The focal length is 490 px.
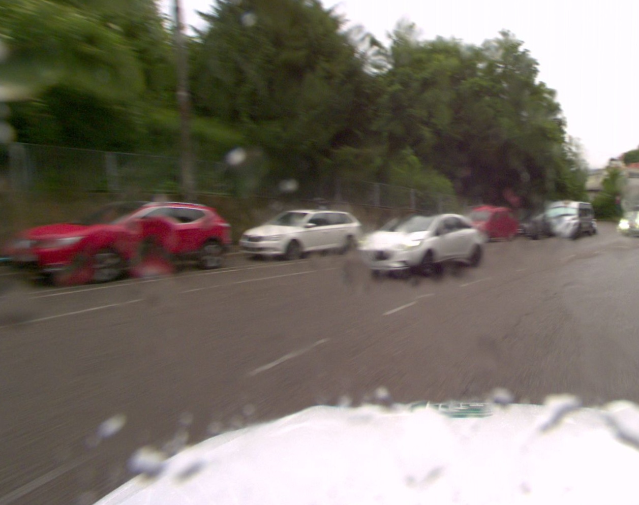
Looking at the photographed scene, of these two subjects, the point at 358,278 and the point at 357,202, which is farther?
the point at 357,202

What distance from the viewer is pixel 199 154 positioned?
20.8 m

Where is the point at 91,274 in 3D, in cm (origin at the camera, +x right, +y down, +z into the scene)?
(-413, 36, 1088)

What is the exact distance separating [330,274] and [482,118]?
24.9 metres

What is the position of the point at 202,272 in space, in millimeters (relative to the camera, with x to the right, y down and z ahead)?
(-2460, 420, 12212)

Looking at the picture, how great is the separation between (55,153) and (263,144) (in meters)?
6.21

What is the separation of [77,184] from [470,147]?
76.3 ft

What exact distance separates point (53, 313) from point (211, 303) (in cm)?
202

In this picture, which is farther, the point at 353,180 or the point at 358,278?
the point at 353,180

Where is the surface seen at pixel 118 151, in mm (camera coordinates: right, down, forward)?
(-6187, -3286, 17878)

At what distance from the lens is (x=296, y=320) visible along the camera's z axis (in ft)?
23.2

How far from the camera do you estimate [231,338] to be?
6.28 meters

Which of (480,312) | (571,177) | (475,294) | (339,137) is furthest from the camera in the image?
(571,177)

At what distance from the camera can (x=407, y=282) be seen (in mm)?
11066

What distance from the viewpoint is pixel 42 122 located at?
1391 cm

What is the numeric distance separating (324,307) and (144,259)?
5.28 m

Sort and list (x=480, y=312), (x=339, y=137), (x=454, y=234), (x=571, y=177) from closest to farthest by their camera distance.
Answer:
(x=480, y=312) < (x=454, y=234) < (x=339, y=137) < (x=571, y=177)

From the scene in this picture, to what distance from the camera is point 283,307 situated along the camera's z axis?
25.9 feet

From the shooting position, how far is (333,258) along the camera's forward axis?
1524 cm

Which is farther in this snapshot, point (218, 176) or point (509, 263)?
point (218, 176)

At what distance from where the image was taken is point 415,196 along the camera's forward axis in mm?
26587

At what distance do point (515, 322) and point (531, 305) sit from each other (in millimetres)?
1231

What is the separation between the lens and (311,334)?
642cm
